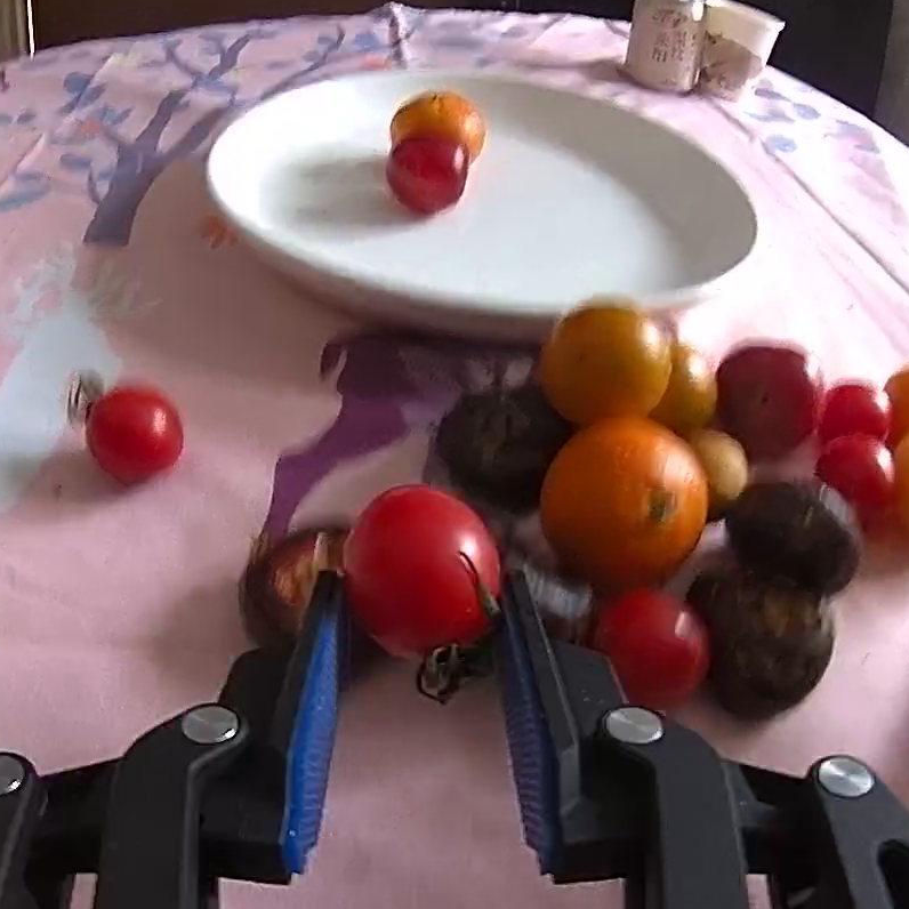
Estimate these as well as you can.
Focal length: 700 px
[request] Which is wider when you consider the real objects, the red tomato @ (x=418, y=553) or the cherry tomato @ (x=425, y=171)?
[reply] the cherry tomato
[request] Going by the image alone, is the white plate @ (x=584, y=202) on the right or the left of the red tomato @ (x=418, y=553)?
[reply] right
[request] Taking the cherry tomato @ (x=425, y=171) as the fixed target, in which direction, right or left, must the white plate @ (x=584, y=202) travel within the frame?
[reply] left
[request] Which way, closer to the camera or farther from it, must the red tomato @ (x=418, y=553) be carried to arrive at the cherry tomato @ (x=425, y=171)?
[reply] farther
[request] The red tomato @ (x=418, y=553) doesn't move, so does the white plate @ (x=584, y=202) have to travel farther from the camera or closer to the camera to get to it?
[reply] closer
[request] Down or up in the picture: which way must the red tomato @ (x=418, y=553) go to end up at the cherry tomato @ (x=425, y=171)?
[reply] up
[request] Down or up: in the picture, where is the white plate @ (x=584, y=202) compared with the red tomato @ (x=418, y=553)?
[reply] up
